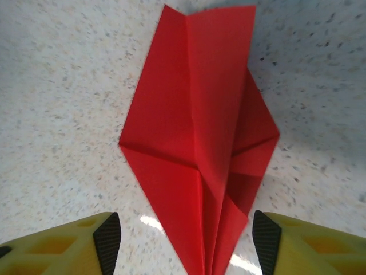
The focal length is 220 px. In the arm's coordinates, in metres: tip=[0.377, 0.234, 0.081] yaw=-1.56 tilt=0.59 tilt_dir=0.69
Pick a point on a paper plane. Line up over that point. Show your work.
Paper plane: pixel (194, 131)
Going straight down, the gripper lands at: (214, 198)
Error right in the image ≈ -0.017 m
Error up in the image ≈ 0.039 m
Image right, in the arm's axes = (cos(yaw), sin(yaw)) = (cos(-1.56), sin(-1.56)) = (0.011, -1.000)
Image up, in the arm's axes = (-sin(yaw), cos(yaw)) = (1.000, 0.011)
Move = error right × image right + error up × image up = -0.017 × (0.011, -1.000) + 0.039 × (1.000, 0.011) = (0.039, 0.017) m
Goal = tip + move = (0.377, 0.234) + (0.039, 0.017) = (0.416, 0.251) m
Distance to move = √(0.039² + 0.017²) = 0.043 m
Already lined up (within 0.02 m)? 0.043 ≥ 0.02, so no
